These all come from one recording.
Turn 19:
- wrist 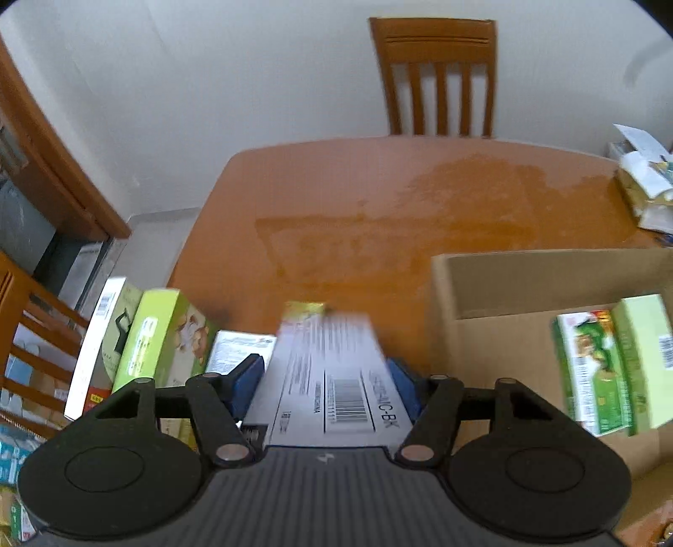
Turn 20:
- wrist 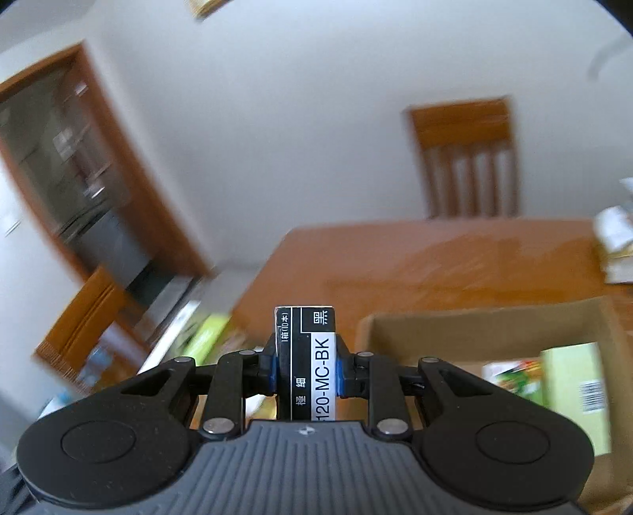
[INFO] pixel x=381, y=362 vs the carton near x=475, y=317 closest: Pixel x=381, y=362.
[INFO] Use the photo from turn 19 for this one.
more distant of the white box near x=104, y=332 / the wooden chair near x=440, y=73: The wooden chair.
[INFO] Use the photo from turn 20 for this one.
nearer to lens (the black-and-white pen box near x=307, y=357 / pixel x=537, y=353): The black-and-white pen box near x=307, y=357.
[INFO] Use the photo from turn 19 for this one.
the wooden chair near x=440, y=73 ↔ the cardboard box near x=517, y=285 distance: 0.844 metres.
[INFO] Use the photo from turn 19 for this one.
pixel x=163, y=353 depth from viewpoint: 0.223 metres.
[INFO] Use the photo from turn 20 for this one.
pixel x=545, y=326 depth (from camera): 0.233 metres.
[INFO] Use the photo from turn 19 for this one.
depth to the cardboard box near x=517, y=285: 0.217 metres.
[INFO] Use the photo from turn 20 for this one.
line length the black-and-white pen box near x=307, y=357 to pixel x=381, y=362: 0.033 metres.
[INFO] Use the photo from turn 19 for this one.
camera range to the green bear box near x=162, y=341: 0.223 metres.
